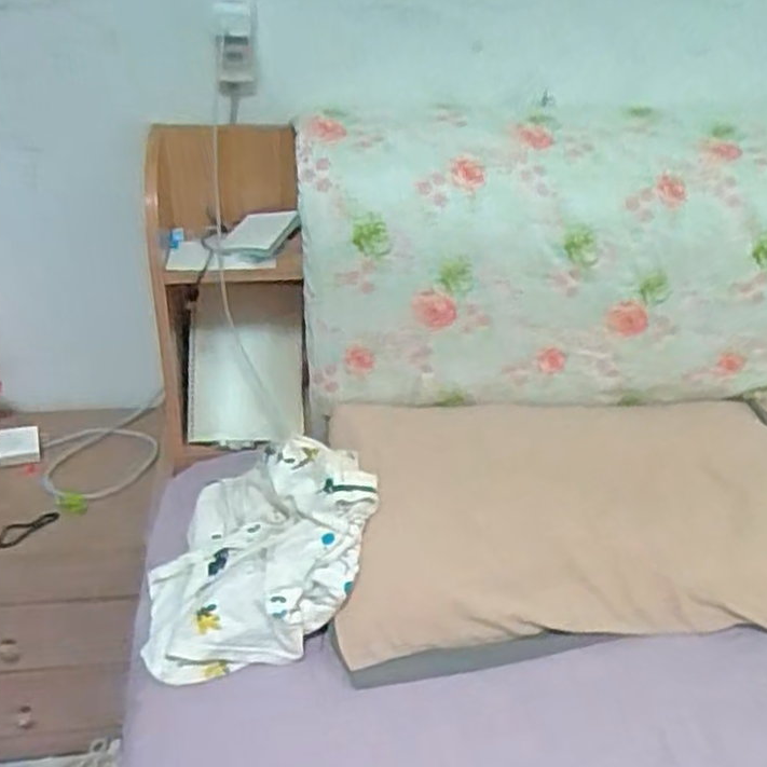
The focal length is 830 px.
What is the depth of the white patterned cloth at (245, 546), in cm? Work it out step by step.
Opposite edges: (330, 447), (177, 686)
Real size ≈ 34.6 cm
Size in pixels = √((330 - 177)² + (686 - 447)²) = 284 px
Distance from the camera = focal length × real size / size in pixels = 830 × 34.6 / 284 = 101.1 cm
